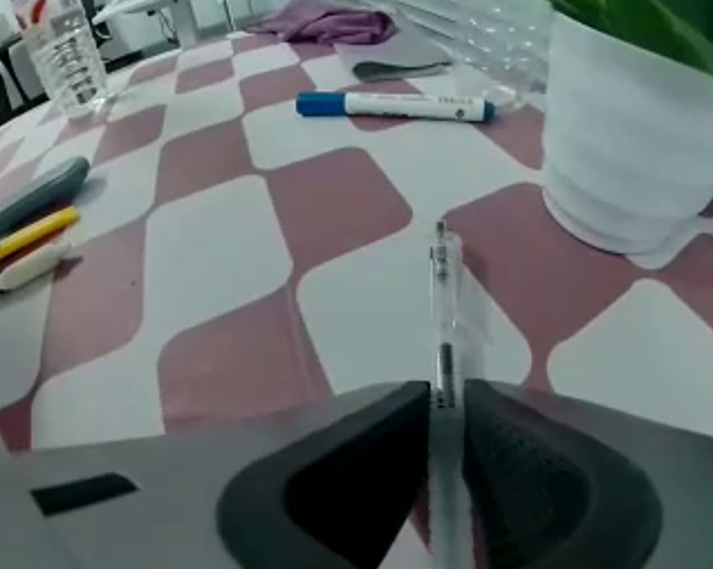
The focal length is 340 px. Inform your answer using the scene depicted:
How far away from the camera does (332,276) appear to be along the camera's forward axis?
15.6 cm

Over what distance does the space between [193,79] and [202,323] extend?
1.020ft

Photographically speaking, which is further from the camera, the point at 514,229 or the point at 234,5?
the point at 234,5

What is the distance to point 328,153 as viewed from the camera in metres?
0.210

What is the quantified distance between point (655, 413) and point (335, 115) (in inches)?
10.23

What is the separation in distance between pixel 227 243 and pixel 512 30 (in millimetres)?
214

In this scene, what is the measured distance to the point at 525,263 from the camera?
0.142 metres

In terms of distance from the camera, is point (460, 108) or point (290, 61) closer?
point (460, 108)

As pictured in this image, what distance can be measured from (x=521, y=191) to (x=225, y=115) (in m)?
0.241

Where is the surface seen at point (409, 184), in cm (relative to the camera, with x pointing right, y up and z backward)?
(2.8, 5.6, -18.3)

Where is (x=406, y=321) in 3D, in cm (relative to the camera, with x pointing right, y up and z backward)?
(2.0, -1.5, -13.7)

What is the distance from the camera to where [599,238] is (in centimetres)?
13.1

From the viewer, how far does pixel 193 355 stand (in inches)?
5.68

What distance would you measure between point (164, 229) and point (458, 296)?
0.540ft

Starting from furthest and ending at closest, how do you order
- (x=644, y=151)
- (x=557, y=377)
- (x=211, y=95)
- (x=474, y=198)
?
(x=211, y=95) → (x=474, y=198) → (x=557, y=377) → (x=644, y=151)

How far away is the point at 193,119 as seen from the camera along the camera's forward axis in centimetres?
26.6

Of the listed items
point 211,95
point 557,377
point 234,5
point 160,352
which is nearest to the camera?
point 557,377

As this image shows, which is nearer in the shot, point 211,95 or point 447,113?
point 447,113

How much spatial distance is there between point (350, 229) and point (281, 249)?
3.5 centimetres

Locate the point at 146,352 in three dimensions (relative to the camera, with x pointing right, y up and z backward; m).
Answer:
(-0.092, -0.032, -0.148)

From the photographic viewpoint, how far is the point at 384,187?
0.184 meters

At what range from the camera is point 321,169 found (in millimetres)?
202

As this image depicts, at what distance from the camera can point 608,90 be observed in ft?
0.253
